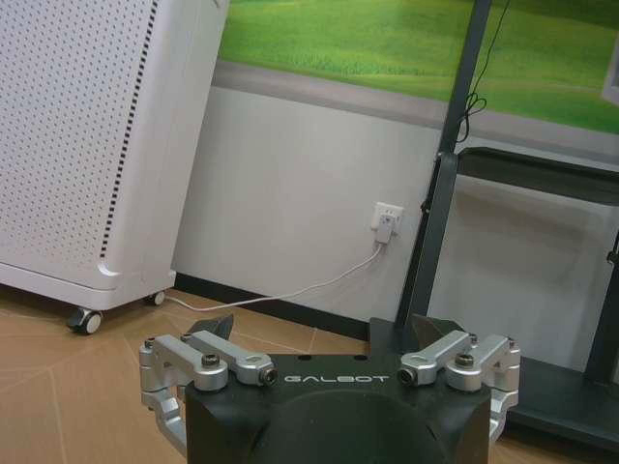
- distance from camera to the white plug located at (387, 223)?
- roughly 44.9 inches
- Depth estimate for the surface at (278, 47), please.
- roughly 47.3 inches
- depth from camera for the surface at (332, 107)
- roughly 46.7 inches
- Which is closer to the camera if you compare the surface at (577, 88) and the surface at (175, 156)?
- the surface at (175, 156)
